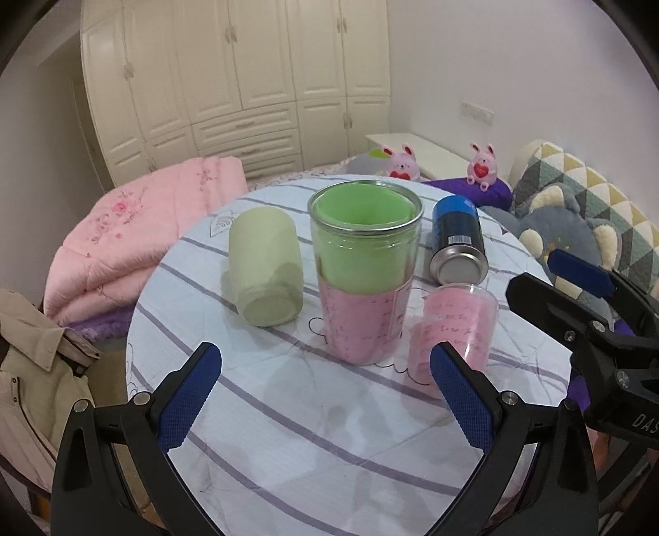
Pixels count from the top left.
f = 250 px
Determine the distance from the round striped table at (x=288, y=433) to the pale green cup at (x=263, y=268).
13.8 cm
Jaw opening for the pale green cup?
7.0 cm
Looking at this photo, what's the depth of the pale green cup?
21.5 cm
